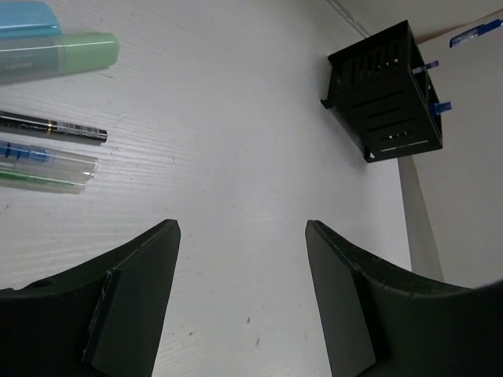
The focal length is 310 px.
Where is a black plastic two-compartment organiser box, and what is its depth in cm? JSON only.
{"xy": [383, 101], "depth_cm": 45.1}
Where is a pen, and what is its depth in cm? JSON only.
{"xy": [14, 123], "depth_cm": 17.8}
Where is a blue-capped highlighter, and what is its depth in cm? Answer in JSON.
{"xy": [23, 19], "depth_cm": 17.9}
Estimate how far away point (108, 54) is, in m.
0.216
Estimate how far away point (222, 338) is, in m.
0.279
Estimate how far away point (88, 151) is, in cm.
21.3
